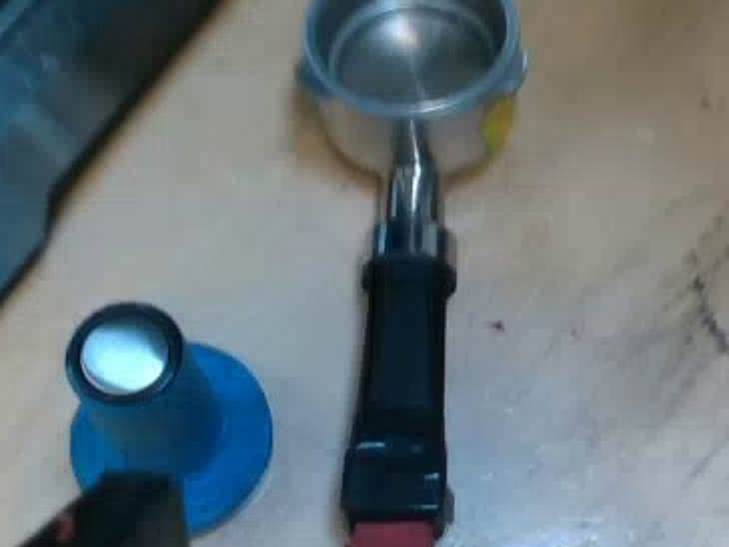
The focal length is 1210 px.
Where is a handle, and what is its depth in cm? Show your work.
Position in the image: (397, 457)
Edge pixels: (393, 520), (404, 253)
Size in the image = √((404 − 393)² + (520 − 253)²) = 267 px
True size ≈ 7.1 cm
Distance from the camera = focal length × true size / size in the image = 1210 × 7.1 / 267 = 32.2 cm
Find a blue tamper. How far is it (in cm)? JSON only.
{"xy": [169, 407], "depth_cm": 26.6}
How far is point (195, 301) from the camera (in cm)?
34.0
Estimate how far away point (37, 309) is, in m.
0.337
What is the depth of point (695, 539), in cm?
32.2
